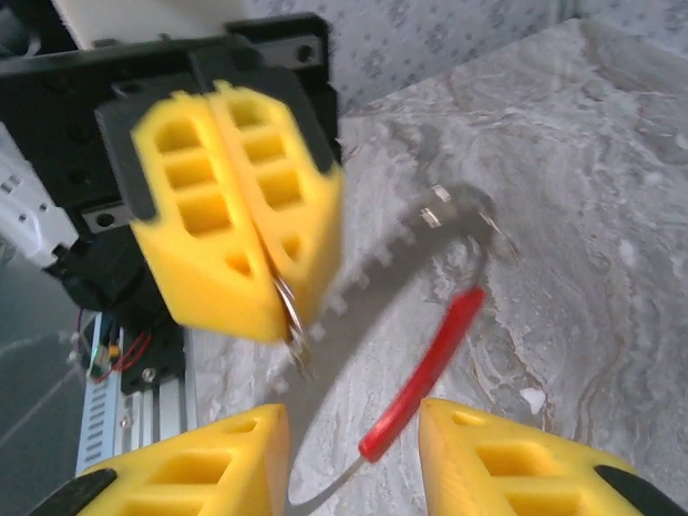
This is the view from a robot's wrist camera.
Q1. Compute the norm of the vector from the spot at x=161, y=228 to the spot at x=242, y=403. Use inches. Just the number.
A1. 14.3

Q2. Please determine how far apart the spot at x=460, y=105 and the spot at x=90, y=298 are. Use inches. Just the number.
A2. 21.3

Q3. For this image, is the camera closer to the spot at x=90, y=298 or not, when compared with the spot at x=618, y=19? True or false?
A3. true

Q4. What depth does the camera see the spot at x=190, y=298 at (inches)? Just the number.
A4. 4.0

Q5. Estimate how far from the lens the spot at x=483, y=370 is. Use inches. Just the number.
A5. 14.9

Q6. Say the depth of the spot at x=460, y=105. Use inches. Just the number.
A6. 25.0

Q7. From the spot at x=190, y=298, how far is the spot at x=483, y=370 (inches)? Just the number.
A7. 13.1

